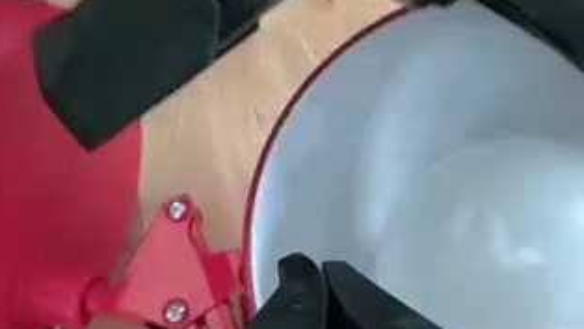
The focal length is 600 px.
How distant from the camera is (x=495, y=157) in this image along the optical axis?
14.6 cm

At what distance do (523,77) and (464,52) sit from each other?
0.049ft

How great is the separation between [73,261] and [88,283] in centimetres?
2.6

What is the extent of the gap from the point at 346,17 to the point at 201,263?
0.629 feet

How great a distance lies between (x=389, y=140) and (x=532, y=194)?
0.035m

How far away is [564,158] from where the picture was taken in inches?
5.63

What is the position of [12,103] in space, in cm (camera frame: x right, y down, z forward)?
(-8.9, -2.0, 18.8)

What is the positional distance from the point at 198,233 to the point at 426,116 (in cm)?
10.2

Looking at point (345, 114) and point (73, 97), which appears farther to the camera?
point (345, 114)

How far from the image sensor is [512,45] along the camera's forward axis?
141 millimetres

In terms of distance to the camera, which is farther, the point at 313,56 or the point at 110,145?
the point at 313,56

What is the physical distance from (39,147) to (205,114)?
129 millimetres

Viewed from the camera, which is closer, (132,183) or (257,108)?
(132,183)

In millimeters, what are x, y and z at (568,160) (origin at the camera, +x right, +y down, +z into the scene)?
(64, -1, 143)

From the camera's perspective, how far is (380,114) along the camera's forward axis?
0.473 ft

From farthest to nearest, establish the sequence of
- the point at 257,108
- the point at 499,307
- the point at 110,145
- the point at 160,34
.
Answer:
1. the point at 257,108
2. the point at 110,145
3. the point at 499,307
4. the point at 160,34

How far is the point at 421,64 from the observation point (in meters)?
0.142

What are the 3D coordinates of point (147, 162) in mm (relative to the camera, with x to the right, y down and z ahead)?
(-76, -1, 314)

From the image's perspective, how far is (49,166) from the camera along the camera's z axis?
0.211 m

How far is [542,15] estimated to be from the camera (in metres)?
0.096

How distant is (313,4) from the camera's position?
356mm

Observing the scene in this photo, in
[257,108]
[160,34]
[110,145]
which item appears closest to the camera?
[160,34]

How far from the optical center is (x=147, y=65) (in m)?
0.093
